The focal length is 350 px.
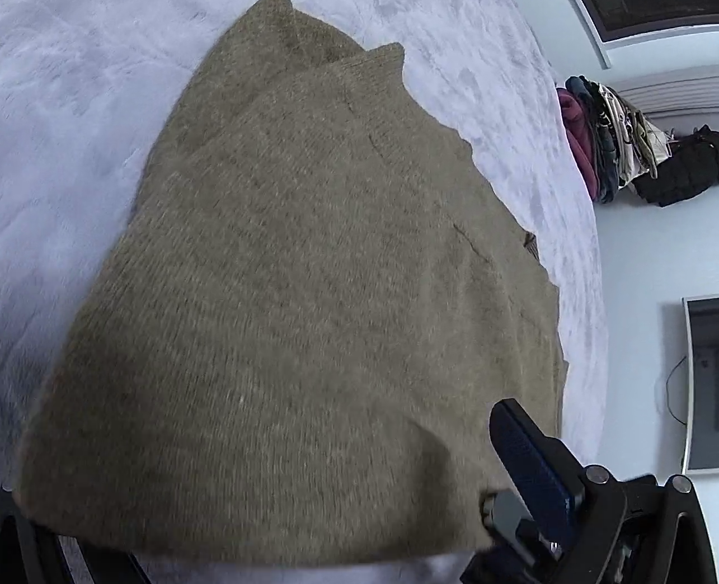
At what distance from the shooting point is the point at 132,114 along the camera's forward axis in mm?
96

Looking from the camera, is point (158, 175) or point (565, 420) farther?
point (565, 420)

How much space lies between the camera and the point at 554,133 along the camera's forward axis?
544mm

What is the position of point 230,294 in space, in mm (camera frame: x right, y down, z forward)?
(-42, 1, 105)

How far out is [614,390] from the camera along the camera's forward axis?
41.03 inches

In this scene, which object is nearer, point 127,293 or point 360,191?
point 127,293

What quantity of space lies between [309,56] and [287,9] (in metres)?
0.035

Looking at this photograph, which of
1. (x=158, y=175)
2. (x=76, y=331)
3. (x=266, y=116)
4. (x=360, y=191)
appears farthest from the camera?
(x=360, y=191)

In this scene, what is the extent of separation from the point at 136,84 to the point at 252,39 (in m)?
0.060

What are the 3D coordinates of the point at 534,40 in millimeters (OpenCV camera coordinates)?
(499, -708, 679)

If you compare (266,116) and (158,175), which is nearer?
(158,175)

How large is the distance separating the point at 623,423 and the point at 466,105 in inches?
50.94

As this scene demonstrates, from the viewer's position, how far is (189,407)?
0.086m

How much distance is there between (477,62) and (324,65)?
11.23 inches

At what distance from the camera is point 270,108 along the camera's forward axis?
0.128 meters

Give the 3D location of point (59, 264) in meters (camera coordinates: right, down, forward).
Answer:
(-0.095, -0.009, 0.078)

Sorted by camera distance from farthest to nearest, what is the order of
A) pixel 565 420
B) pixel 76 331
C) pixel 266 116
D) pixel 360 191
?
pixel 565 420 > pixel 360 191 > pixel 266 116 > pixel 76 331

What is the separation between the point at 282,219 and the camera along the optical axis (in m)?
0.125

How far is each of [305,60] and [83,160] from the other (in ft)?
0.383

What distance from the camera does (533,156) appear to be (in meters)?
0.394

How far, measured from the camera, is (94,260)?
3.43 inches

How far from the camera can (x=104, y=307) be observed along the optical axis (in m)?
0.077

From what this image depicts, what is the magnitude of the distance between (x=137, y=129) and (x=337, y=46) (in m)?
0.123
